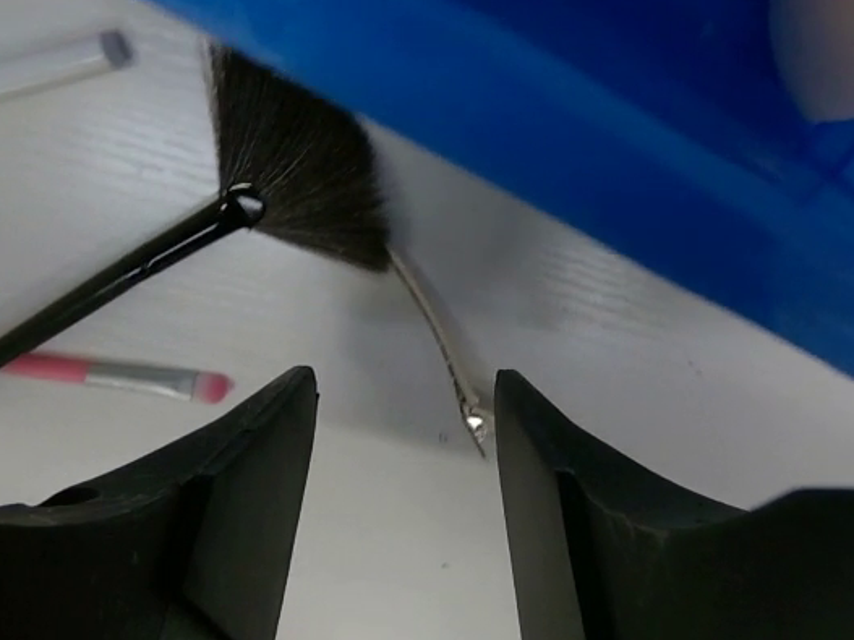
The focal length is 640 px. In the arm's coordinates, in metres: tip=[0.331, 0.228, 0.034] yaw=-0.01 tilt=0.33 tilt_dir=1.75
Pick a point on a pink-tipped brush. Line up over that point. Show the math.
Pink-tipped brush: pixel (177, 383)
Going straight down, the gripper lands at: (410, 334)
Gap right in the image ≈ -0.066 m
Gap up in the image ≈ -0.020 m
Image right, in the arm's axes = (cos(yaw), sin(yaw)) = (cos(-0.01), sin(-0.01)) = (1.000, -0.010)
Image up, in the arm's axes = (-sin(yaw), cos(yaw)) = (0.010, 1.000)
Move = gap right × image right + gap up × image up = -0.066 × (1.000, -0.010) + (-0.020) × (0.010, 1.000) = (-0.066, -0.019) m
Goal = tip + move = (0.331, 0.228) + (-0.066, -0.019) = (0.265, 0.209) m
Length of the move = √((-0.066)² + (-0.019)²) = 0.069 m
Lined up before the move (within 0.02 m)? 0.069 ≥ 0.02, so no
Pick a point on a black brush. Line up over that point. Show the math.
Black brush: pixel (295, 156)
Going straight down, the gripper lands at: (410, 334)
Gap right in the image ≈ -0.024 m
Gap up in the image ≈ 0.049 m
Image right, in the arm's axes = (cos(yaw), sin(yaw)) = (cos(-0.01), sin(-0.01)) = (1.000, -0.010)
Image up, in the arm's axes = (-sin(yaw), cos(yaw)) = (0.010, 1.000)
Move = gap right × image right + gap up × image up = -0.024 × (1.000, -0.010) + 0.049 × (0.010, 1.000) = (-0.024, 0.049) m
Goal = tip + move = (0.331, 0.228) + (-0.024, 0.049) = (0.307, 0.277) m
Length of the move = √((-0.024)² + 0.049²) = 0.055 m
Lined up before the move (within 0.02 m)? 0.055 ≥ 0.02, so no
